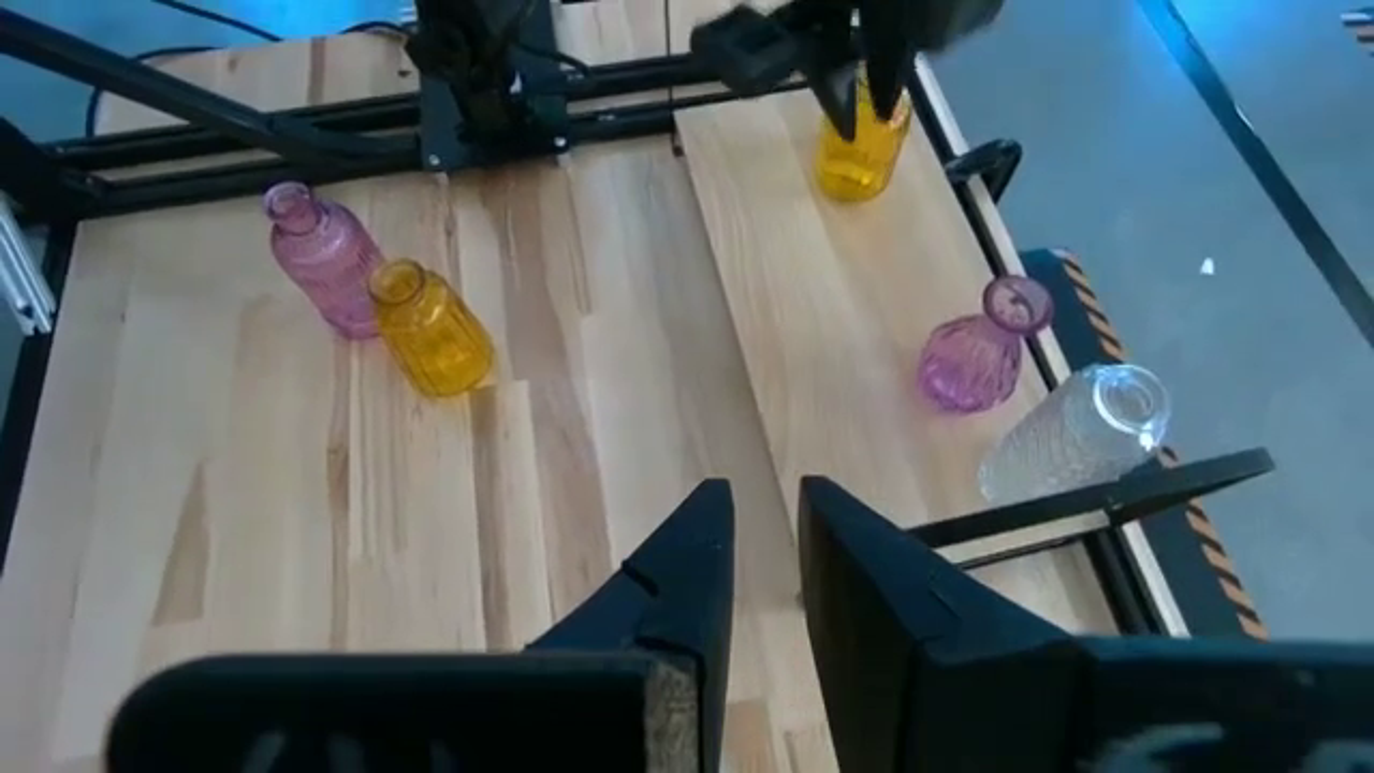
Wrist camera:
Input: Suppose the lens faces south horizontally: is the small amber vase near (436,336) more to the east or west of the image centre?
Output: east
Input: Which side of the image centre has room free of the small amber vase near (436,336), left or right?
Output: right
